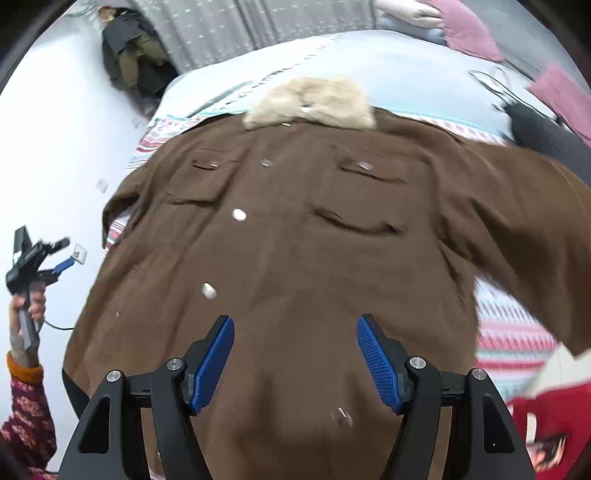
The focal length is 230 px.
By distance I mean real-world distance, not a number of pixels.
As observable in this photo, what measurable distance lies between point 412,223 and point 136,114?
201.9cm

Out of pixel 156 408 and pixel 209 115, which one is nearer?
pixel 156 408

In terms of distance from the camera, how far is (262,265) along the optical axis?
25.1 centimetres

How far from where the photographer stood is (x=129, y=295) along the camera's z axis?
27.6cm

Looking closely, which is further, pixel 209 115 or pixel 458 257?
pixel 209 115

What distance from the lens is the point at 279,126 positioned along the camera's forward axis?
37.3cm

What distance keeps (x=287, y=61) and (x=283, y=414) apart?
0.961m

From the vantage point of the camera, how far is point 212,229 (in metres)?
0.300

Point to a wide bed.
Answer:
(406, 66)

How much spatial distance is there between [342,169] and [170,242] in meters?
0.272

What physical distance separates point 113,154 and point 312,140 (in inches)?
59.81

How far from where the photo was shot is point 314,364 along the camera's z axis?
18.0cm

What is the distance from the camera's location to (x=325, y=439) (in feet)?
0.474

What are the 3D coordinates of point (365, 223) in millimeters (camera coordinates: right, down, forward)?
(80, -37, 249)

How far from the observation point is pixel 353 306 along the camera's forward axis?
204 mm

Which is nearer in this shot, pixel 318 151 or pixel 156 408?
pixel 156 408

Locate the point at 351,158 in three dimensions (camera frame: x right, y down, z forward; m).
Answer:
(0.084, -0.146, 0.309)

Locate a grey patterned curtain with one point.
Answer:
[221, 26]

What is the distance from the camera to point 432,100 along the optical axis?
349 millimetres
